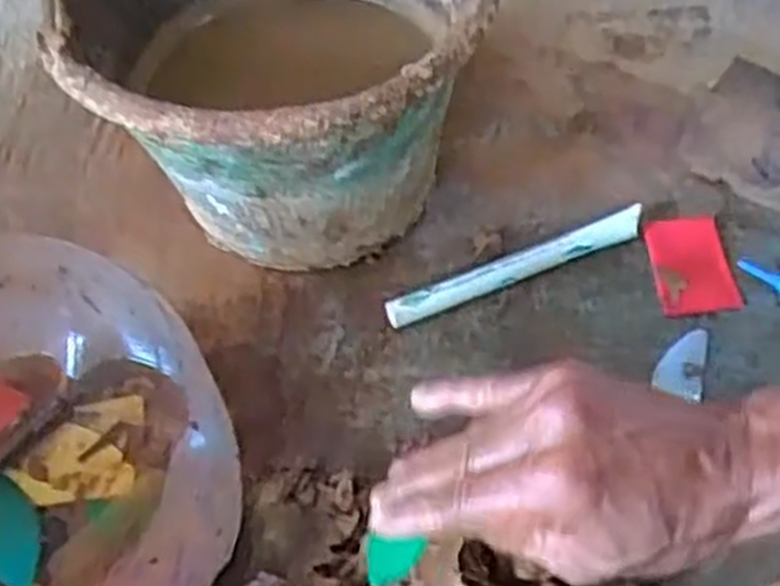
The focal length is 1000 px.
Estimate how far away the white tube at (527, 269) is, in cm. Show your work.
Edges: (386, 319), (640, 218)
True span ~ 17.1 cm
Apparent span = sqrt((640 - 386)**2 + (319 - 218)**2) = 273 px
Depth = focal length * true span / apparent span = 1000 * 17.1 / 273 = 62.6 cm
